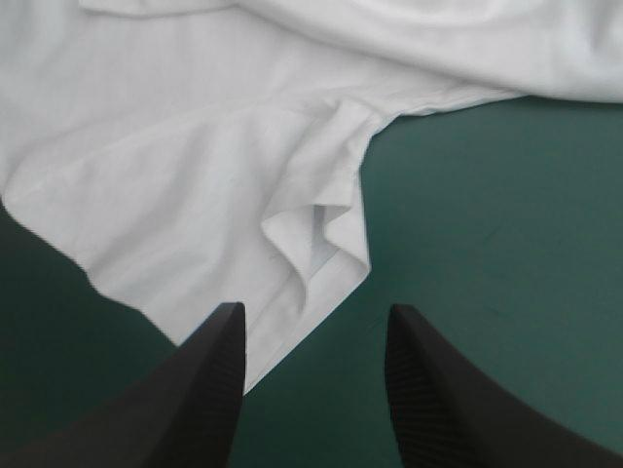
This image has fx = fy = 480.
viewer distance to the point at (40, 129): 278 mm
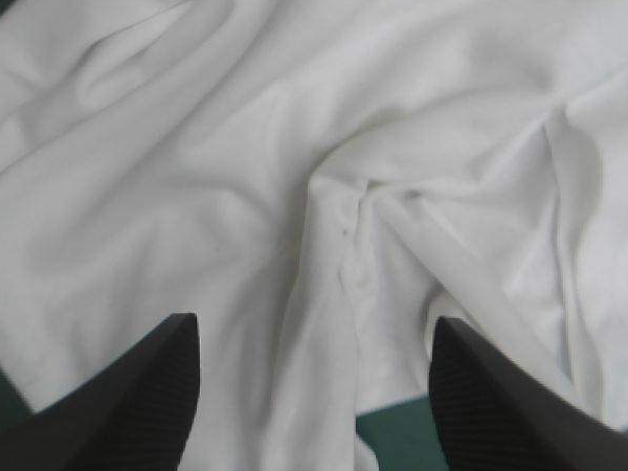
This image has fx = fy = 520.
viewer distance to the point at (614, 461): 68 mm
